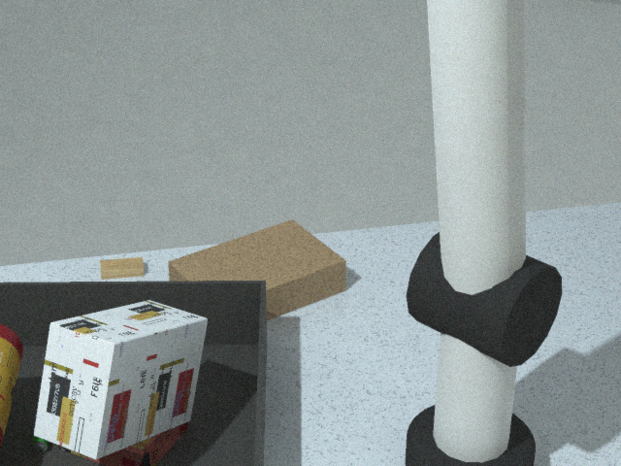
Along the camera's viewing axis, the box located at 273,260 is 4.0 ft out.
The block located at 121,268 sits 4.1 ft from the camera.
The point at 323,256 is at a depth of 4.0 ft.
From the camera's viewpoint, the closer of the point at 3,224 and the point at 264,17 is the point at 3,224.
